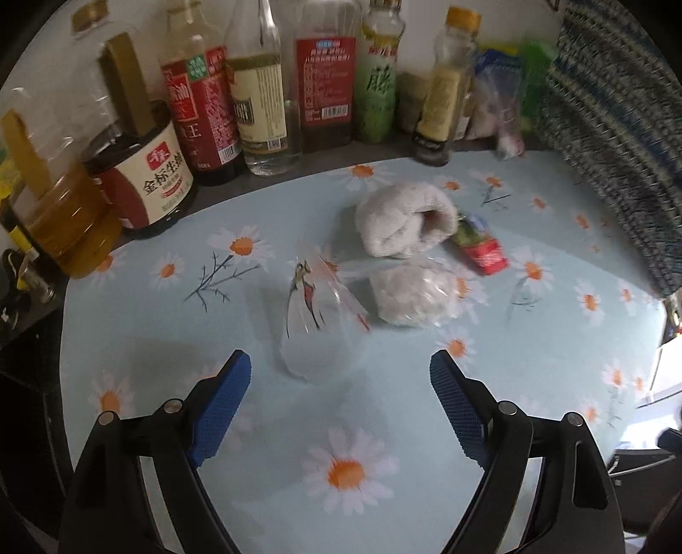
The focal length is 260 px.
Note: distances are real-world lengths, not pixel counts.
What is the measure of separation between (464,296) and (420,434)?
0.113m

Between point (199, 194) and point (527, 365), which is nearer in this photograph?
point (527, 365)

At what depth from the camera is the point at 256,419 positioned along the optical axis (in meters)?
0.149

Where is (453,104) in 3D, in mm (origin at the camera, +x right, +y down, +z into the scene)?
(115, -187, 207)

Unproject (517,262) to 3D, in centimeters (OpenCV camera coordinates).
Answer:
(17.4, -2.2, 21.8)

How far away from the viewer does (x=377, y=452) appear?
141mm

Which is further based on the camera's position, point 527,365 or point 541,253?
point 541,253

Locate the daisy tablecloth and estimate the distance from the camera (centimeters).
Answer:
(170, 341), 16.9 centimeters

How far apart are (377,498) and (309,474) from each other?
0.046 metres

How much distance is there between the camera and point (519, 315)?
0.190 m

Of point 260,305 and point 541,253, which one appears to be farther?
point 541,253

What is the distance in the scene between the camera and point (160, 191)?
0.617ft

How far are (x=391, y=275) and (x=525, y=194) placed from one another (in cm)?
26.8

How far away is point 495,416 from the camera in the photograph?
6.6 centimetres

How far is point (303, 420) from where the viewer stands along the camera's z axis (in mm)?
150

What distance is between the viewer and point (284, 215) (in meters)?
0.231

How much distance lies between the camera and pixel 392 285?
6.35 inches

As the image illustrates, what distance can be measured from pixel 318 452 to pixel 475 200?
0.281 meters
